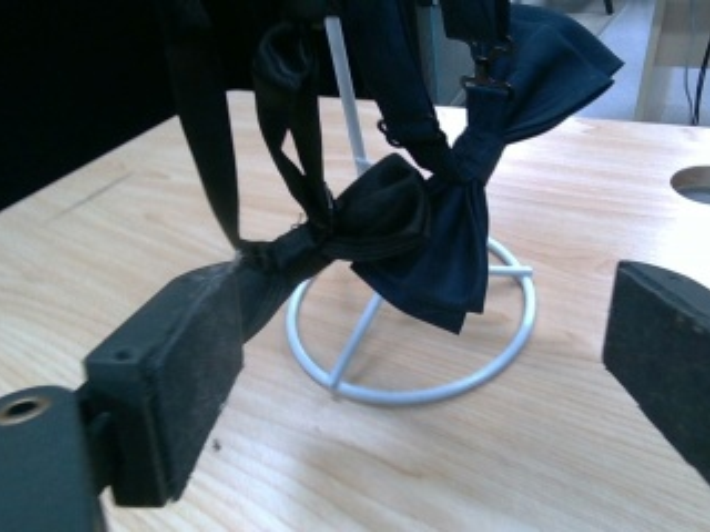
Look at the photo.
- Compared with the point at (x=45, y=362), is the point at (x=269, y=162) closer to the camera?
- No.
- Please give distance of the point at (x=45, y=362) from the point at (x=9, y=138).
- 79.6 centimeters.
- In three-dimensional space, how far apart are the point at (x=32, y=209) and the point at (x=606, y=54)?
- 48.5 centimeters.
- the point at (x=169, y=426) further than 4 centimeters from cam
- Yes.
